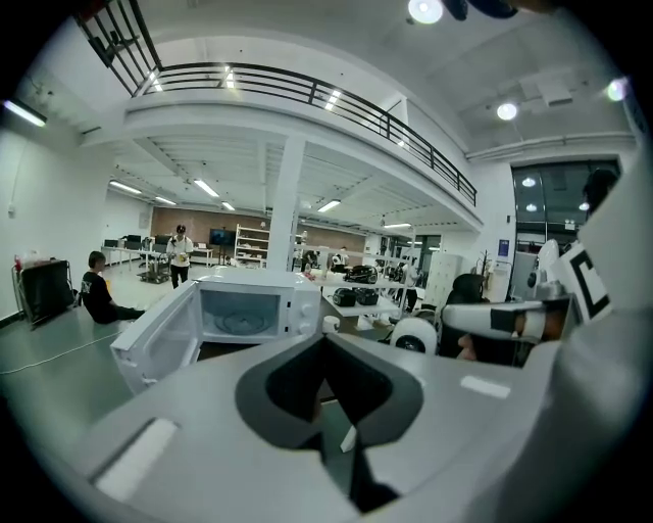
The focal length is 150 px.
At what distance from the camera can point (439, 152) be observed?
2.414m

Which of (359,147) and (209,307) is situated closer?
(209,307)

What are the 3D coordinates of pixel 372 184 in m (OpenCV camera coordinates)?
(0.838, -1.301, 2.417)

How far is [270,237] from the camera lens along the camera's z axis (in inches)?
56.99

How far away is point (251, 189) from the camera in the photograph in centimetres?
372.7

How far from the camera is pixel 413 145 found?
7.200ft

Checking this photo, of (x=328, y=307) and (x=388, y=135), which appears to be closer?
(x=328, y=307)

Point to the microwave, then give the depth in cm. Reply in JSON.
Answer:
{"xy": [245, 312], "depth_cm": 65.6}

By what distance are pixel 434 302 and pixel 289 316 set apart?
17.071 feet

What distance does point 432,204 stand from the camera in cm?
305.4

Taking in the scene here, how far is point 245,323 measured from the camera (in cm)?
56.9

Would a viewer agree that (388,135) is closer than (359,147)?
No

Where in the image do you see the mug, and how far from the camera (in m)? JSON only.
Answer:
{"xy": [330, 324], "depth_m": 0.619}

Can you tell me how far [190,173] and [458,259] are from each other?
727.9 centimetres

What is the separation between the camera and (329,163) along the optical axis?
224.9 centimetres

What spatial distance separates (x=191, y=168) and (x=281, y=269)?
3.178 m

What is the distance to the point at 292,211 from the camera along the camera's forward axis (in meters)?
1.482

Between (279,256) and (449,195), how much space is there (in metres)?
3.275

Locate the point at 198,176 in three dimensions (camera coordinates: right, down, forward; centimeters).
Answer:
(-293.7, -197.6, 276.0)
